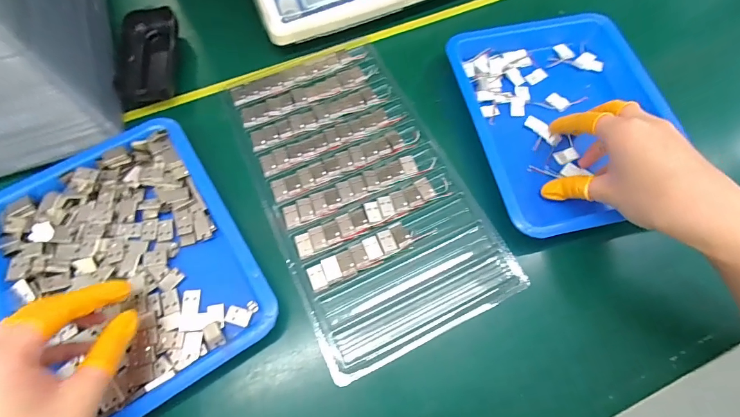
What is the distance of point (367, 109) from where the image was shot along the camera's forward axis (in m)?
0.35

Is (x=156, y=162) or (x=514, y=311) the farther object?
(x=156, y=162)

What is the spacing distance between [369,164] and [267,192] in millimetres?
92

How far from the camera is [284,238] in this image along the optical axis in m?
0.31

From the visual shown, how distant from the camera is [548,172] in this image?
331 mm

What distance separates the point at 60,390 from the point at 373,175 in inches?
9.66

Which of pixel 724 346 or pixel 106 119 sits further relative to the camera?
pixel 106 119

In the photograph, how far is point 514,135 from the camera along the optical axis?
13.57 inches

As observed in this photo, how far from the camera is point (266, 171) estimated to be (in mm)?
330

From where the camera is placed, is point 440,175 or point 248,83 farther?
point 248,83

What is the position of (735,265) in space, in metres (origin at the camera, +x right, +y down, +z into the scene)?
(0.209, 0.032, 0.214)

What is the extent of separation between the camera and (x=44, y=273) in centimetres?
28.6

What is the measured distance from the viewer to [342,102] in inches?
14.07

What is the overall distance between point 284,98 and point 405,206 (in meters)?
0.16

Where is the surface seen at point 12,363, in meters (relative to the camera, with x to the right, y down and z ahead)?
(-0.181, 0.079, 0.189)

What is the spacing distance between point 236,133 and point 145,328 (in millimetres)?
178

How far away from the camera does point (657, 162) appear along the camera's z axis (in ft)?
0.79

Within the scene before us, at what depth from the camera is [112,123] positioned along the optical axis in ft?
1.08

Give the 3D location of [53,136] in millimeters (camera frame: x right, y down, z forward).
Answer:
(-266, -61, 315)

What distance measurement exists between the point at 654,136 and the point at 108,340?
14.63 inches

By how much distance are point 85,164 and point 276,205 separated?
0.16m
